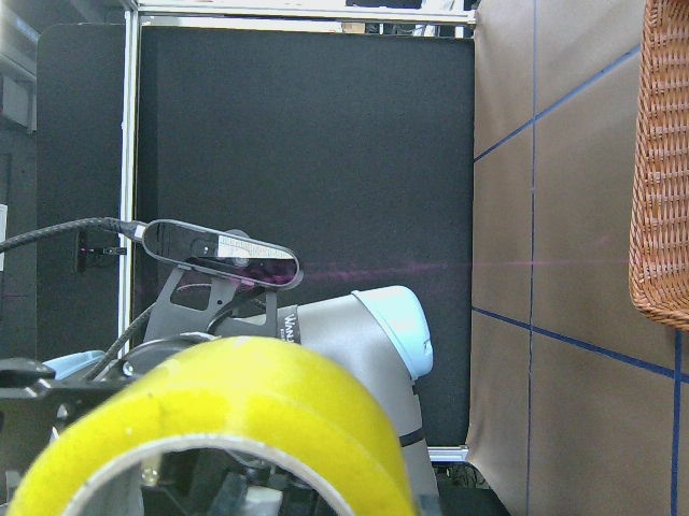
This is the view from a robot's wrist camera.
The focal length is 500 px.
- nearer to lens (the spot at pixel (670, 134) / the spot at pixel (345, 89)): the spot at pixel (670, 134)
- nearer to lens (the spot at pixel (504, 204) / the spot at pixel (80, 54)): the spot at pixel (504, 204)
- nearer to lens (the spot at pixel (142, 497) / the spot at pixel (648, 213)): the spot at pixel (142, 497)
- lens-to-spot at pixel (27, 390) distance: 22.4 cm
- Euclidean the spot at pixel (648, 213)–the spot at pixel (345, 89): 98.0 cm
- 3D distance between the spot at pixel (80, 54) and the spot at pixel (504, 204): 115.3 cm
